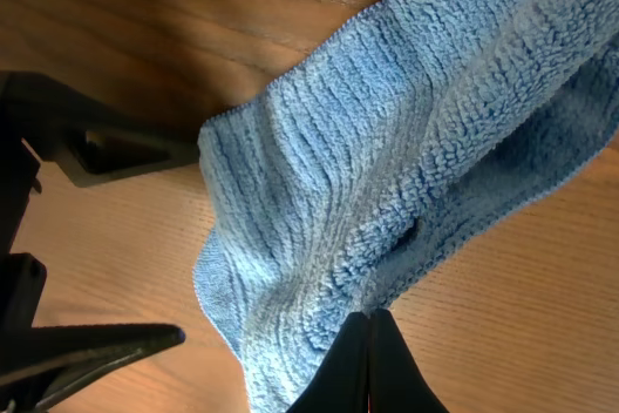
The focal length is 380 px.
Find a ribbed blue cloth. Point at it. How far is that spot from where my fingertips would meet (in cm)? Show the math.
Where the fingertips would meet: pixel (363, 339), depth ≈ 9.5 cm
Ribbed blue cloth: pixel (455, 102), depth ≈ 13.5 cm
Forward = object depth − fingertip depth = 13.5 − 9.5 = 4.0 cm
Right of the fingertips ≈ 3.2 cm
Down from the fingertips ≈ -6.9 cm
Straight-line distance = √(forward² + right² + down²) = √(4.0² + 3.2² + (-6.9)²) = 8.6 cm
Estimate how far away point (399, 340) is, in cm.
7.5
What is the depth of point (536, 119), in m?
0.148
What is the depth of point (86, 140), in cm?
18.8
